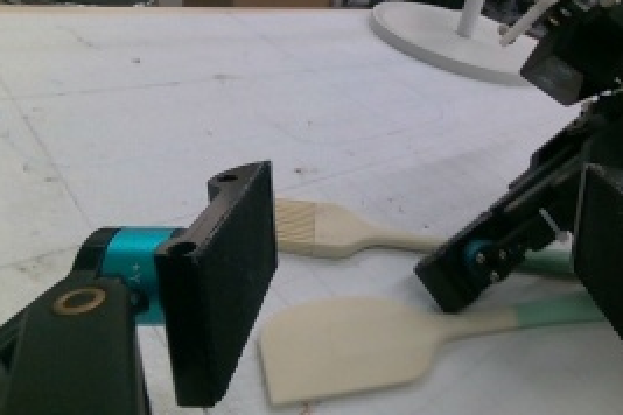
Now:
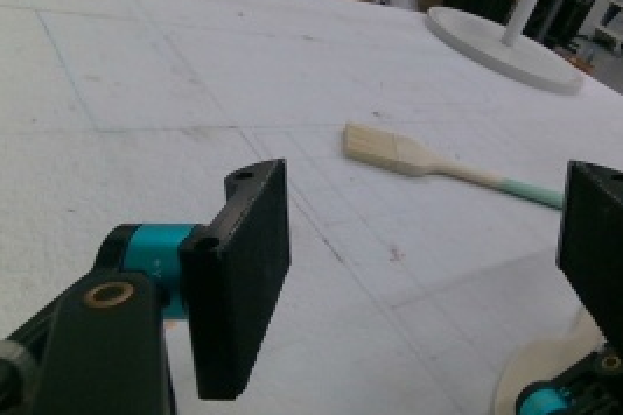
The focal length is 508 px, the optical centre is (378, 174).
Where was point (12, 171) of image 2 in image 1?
out of view
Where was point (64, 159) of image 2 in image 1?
out of view
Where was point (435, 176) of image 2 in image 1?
[367, 252]
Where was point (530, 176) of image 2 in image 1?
hidden
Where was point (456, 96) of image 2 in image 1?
[403, 119]
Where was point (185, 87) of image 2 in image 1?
[37, 191]
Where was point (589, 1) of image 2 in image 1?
out of view
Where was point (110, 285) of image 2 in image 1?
on the gripper
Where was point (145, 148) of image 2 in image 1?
out of view
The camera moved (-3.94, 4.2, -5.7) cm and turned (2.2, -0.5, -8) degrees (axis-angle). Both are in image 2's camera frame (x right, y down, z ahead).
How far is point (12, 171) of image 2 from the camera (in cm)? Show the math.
Match in image 1: out of view, so can't triangulate
Depth ≈ 17.7 cm
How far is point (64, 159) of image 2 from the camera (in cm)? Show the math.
Match in image 1: out of view, so can't triangulate
Depth ≈ 19.2 cm
